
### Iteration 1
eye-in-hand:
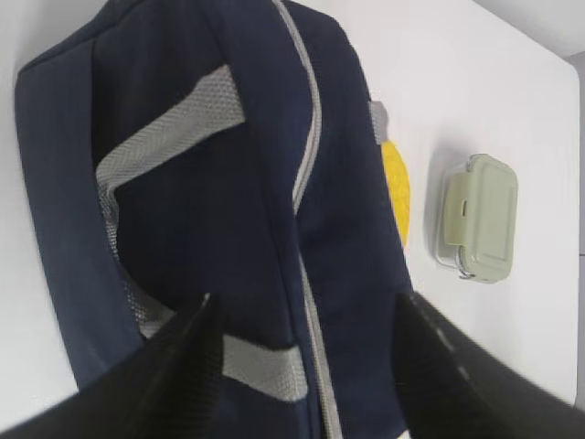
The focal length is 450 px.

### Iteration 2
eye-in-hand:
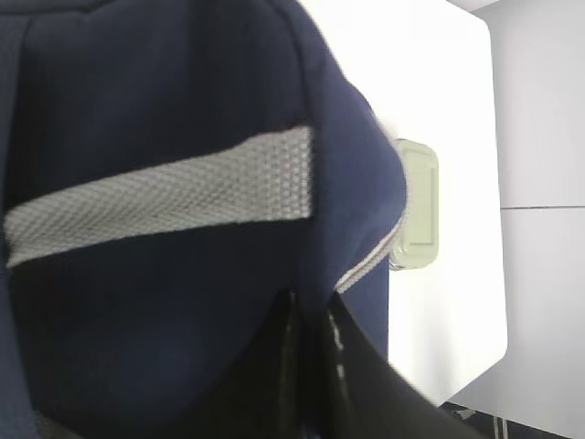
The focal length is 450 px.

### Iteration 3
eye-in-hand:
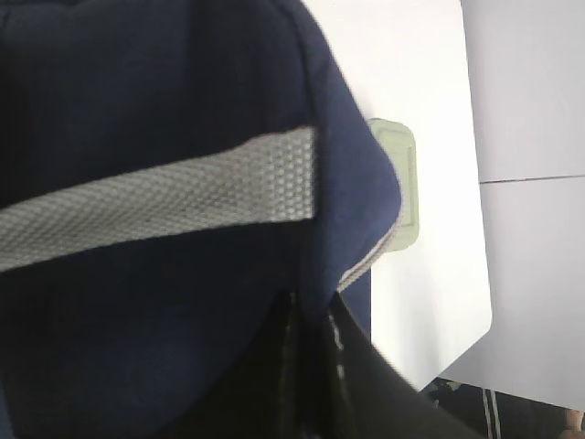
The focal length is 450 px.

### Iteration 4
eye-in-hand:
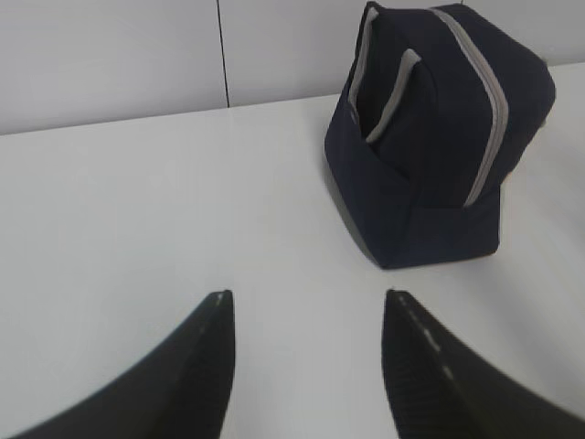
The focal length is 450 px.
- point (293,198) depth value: 517 mm
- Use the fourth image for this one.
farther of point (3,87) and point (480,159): point (3,87)
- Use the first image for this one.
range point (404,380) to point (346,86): 126 mm
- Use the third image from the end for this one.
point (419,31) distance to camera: 599 mm
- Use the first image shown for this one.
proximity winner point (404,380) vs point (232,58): point (404,380)
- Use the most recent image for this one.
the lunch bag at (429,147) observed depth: 345 mm
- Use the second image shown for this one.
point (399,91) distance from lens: 554 mm
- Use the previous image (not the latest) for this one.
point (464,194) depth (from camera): 719 mm
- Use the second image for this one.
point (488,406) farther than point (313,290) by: 682 mm
